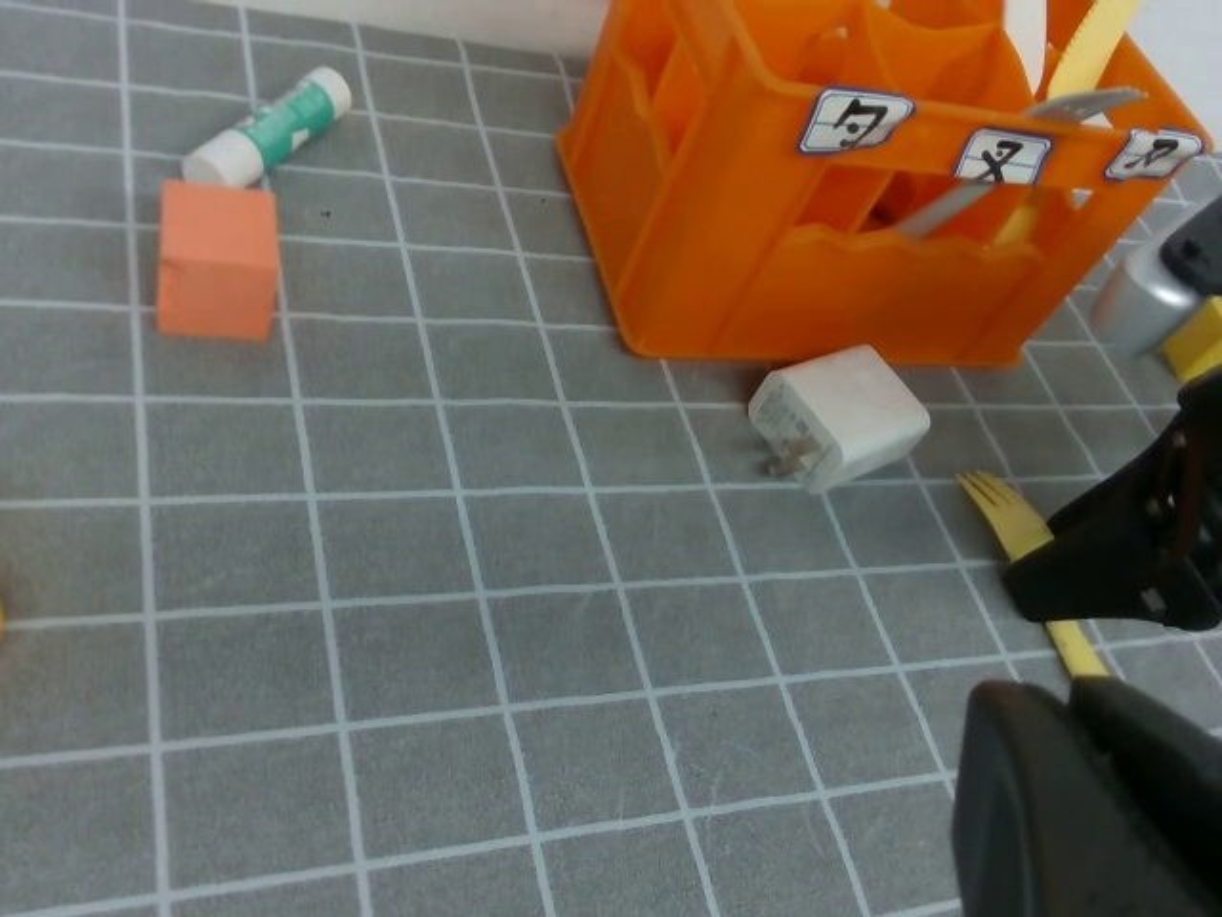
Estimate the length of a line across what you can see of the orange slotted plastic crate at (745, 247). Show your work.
Real size ≈ 22.8 cm
Edge pixels: (569, 182), (1165, 182)
Apparent size = 1165 - 569 = 596 px
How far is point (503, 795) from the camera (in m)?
0.317
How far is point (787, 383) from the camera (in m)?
0.419
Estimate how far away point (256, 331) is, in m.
0.379
